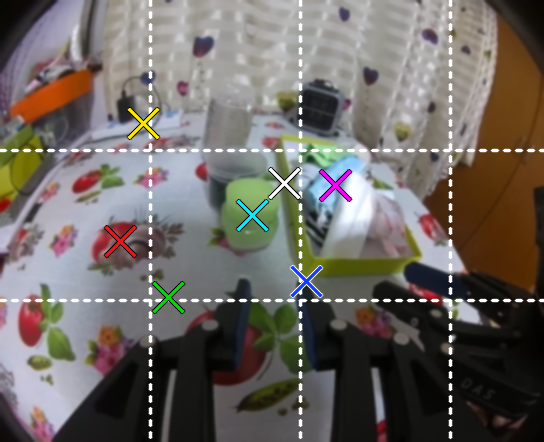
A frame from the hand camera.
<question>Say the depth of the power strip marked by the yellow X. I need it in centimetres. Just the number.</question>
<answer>38.6</answer>
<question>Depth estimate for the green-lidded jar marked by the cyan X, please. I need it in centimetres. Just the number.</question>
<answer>17.6</answer>
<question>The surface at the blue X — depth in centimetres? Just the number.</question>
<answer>11.6</answer>
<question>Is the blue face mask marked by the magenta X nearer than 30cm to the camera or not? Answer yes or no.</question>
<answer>Yes.</answer>
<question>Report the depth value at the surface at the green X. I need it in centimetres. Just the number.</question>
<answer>16.8</answer>
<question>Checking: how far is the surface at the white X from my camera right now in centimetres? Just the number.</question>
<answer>31.1</answer>
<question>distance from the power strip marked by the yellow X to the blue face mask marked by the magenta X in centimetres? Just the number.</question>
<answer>46.5</answer>
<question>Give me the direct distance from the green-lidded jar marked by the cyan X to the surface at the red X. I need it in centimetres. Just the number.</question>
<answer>16.1</answer>
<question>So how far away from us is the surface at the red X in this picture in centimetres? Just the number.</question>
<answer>19.6</answer>
